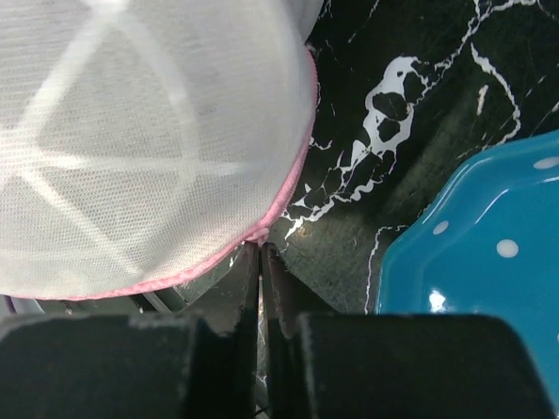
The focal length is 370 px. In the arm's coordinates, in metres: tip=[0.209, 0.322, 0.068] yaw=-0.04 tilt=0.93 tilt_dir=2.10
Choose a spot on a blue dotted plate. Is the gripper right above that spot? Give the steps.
Blue dotted plate: pixel (480, 253)
Where the gripper would land: (259, 249)
Offset right in the picture: about 0.075 m
Offset up in the picture: about 0.000 m
Picture right, in the arm's axes = (cos(yaw), sin(yaw)) = (cos(-0.04), sin(-0.04)) = (0.999, -0.040)
Picture up, in the arm's axes = (-sin(yaw), cos(yaw)) = (0.040, 0.999)
Move = offset right * picture right + offset up * picture up = 0.075 * (0.999, -0.040) + 0.000 * (0.040, 0.999) = (0.075, -0.003) m
Goal = tip + move = (0.209, 0.322) + (0.075, -0.003) = (0.284, 0.319) m
Distance to move = sqrt(0.075^2 + (-0.003)^2) = 0.075 m
Lined up (within 0.02 m)? 0.075 >= 0.02, so no
